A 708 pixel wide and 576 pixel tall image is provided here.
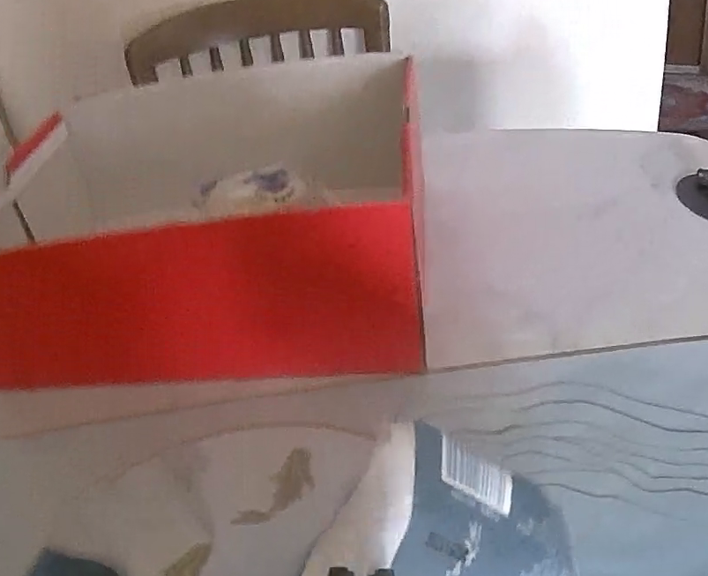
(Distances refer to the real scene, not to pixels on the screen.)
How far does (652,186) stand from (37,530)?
19.32 inches

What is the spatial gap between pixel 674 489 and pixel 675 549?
0.033 meters

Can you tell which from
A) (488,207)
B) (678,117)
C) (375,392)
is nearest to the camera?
(375,392)

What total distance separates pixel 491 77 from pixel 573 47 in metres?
0.173

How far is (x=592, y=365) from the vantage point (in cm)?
34.1

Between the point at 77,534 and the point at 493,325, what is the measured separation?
25.5cm

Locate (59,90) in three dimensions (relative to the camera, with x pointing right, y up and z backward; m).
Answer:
(-0.554, 0.403, -1.138)

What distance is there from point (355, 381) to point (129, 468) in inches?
5.11

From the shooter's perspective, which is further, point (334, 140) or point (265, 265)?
point (334, 140)

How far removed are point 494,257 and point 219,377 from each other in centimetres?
19.3

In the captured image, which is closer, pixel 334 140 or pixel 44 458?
pixel 44 458

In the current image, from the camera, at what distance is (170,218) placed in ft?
1.699

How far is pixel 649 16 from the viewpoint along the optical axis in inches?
43.95

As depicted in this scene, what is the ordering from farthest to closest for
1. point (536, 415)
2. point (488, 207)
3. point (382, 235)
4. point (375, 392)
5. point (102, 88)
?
point (102, 88), point (488, 207), point (375, 392), point (536, 415), point (382, 235)

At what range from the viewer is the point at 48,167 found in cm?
45.6

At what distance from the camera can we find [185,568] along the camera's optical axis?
27.1 centimetres

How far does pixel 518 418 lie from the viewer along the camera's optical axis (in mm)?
318

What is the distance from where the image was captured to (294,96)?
0.468 m

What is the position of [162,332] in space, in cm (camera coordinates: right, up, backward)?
(-10.2, -2.1, -34.1)

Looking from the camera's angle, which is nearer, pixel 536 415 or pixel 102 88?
pixel 536 415

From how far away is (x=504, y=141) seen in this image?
0.559 meters

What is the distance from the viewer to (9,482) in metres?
0.323

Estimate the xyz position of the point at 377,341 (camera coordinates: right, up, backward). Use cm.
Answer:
(1.2, -2.7, -33.6)
